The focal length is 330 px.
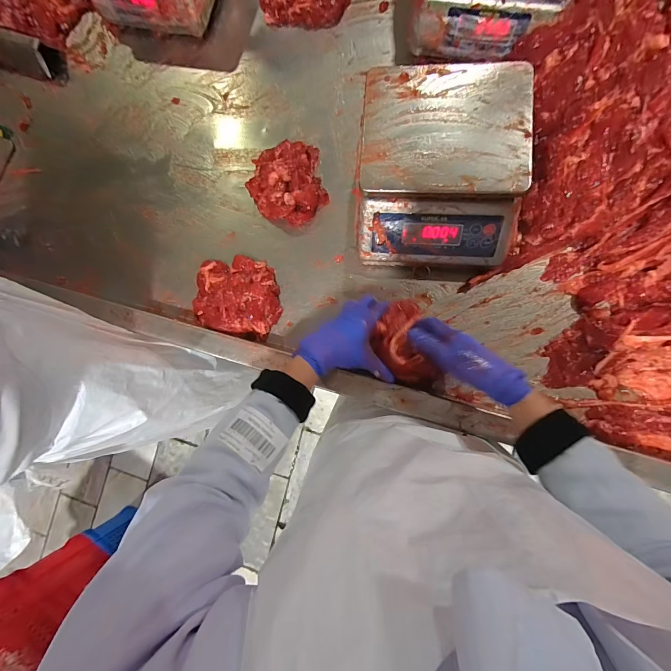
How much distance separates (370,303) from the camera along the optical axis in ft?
1.649

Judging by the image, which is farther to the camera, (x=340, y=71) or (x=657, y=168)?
(x=340, y=71)

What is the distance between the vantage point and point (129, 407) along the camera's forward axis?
52.9 centimetres

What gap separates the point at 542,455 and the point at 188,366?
22.60 inches

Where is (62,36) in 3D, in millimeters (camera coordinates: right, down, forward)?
(-562, -614, 679)

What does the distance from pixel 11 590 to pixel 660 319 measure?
66.32 inches

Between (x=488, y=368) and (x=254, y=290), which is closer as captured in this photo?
(x=488, y=368)

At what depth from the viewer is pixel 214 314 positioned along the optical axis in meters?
0.548

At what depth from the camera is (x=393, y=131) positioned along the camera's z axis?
45.4cm

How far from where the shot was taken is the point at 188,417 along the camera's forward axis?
2.253 ft

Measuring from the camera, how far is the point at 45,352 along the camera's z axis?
0.441 m

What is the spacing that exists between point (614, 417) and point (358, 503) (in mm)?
460

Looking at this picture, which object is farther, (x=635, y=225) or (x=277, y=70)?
(x=277, y=70)

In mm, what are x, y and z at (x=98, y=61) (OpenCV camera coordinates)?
(-477, -553, 666)

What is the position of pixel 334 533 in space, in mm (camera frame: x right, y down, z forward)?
(-1, 124, 207)

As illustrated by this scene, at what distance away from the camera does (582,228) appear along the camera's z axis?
19.62 inches

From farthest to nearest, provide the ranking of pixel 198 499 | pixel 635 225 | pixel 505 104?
pixel 635 225 → pixel 505 104 → pixel 198 499

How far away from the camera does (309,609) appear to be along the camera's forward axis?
161 millimetres

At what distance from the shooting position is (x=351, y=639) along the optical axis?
145 millimetres

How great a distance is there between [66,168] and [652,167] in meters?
0.987

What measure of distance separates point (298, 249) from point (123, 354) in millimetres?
330

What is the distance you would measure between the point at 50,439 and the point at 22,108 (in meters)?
0.674

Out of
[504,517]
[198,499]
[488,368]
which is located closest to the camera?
[504,517]
